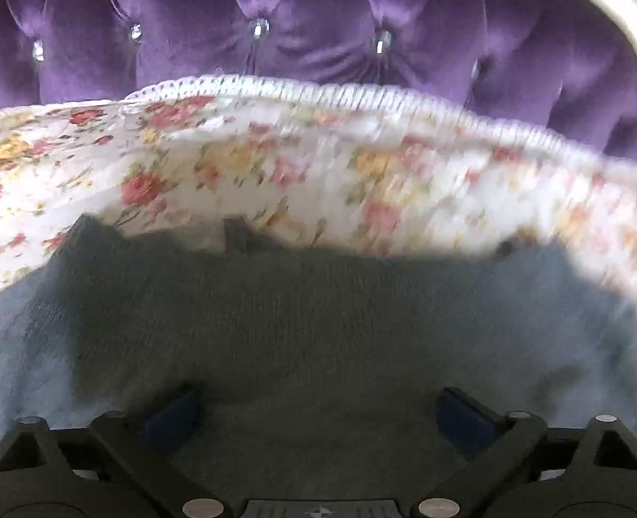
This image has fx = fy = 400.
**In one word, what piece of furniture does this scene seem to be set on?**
Bed

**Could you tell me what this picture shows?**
A dark grey piece of fabric lies on a flower-patterned cover in front of a purple tufted backrest, with black gripper parts along the bottom edge.

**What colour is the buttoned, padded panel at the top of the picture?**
Purple

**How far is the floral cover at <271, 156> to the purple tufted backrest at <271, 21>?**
117mm.

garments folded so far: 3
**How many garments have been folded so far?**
3 garments

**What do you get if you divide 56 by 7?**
Dividing 56 by 7 gives 8.

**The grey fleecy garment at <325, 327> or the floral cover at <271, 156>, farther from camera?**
The floral cover.

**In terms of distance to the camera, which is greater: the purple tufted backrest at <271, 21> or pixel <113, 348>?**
The purple tufted backrest at <271, 21>.

